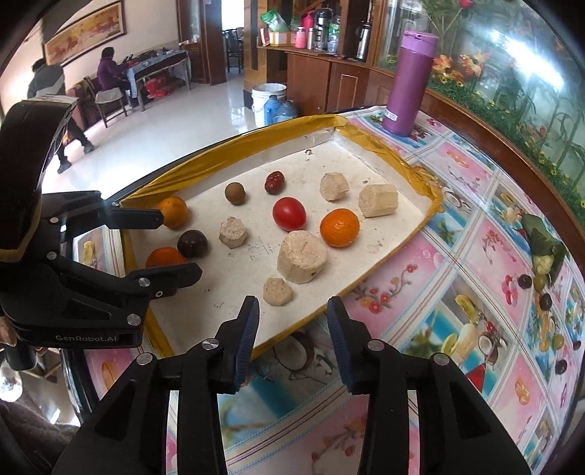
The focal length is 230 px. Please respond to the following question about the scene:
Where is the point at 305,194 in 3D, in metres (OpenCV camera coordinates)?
(0.016, -0.054, 0.243)

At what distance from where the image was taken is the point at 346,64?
0.987m

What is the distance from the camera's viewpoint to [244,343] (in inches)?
3.37

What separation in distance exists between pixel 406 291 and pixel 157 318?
8.62 inches

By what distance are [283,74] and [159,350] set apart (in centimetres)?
222.2

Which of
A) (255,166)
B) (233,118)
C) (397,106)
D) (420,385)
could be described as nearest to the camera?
(420,385)

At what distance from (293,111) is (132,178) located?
4.492ft

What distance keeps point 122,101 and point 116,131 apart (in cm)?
73.2

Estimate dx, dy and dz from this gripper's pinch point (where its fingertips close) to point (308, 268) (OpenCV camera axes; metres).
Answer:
(0.012, -0.019, 0.033)

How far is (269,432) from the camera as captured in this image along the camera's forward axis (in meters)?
0.116

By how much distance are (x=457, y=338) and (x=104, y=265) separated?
0.360 meters

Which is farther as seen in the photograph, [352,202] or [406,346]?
[352,202]

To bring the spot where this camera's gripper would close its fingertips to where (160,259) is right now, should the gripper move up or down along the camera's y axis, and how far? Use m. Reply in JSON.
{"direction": "up", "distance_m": 0.025}

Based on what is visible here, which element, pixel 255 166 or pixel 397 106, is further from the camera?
pixel 397 106

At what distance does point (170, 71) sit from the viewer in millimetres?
2627

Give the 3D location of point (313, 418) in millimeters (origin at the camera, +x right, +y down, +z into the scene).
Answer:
(16, 124, 124)

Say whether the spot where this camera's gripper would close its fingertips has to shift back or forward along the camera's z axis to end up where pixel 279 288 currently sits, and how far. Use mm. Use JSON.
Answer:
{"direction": "forward", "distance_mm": 37}

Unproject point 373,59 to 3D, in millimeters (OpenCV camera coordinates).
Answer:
(486, -1094, 924)

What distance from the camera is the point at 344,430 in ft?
0.385

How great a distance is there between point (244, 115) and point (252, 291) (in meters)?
2.312

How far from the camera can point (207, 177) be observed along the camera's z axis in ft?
0.756

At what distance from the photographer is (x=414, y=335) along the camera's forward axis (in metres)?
0.160

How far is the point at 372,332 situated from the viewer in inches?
6.42

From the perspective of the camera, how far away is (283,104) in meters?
1.354

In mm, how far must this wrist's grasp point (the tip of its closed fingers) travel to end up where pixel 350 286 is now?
42

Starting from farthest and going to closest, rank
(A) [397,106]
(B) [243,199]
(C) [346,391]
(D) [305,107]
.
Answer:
(D) [305,107]
(A) [397,106]
(B) [243,199]
(C) [346,391]

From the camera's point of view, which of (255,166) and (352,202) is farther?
(255,166)
